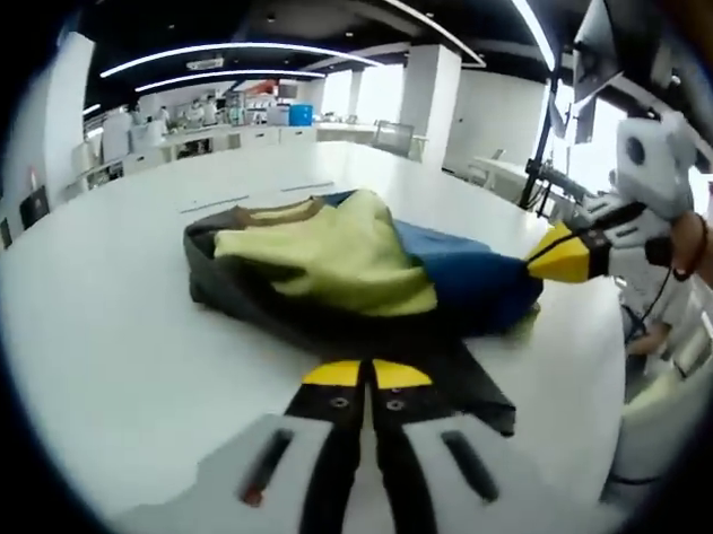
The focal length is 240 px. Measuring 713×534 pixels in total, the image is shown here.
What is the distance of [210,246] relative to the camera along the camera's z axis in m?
0.207

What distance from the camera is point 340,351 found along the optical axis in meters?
0.140

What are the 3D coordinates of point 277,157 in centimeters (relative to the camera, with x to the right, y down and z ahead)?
(-23.9, -32.5, 63.2)

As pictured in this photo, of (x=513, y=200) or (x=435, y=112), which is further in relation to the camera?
(x=435, y=112)

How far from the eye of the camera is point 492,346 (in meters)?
0.166

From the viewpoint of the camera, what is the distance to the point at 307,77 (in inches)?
213.71

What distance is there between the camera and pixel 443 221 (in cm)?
35.9

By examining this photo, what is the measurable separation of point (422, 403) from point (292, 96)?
5.823 m

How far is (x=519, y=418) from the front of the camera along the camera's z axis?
4.35 inches

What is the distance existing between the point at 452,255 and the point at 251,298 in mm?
141

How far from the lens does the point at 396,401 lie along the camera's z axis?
0.074 m

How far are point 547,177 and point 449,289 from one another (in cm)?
75.1

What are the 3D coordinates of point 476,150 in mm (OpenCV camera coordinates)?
(2568, -2497, 4219)

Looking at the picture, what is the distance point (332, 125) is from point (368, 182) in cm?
284.7

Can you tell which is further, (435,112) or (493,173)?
(435,112)

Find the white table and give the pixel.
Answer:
[119, 346]

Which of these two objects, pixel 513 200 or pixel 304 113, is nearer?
pixel 513 200

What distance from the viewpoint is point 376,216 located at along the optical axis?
21.2cm
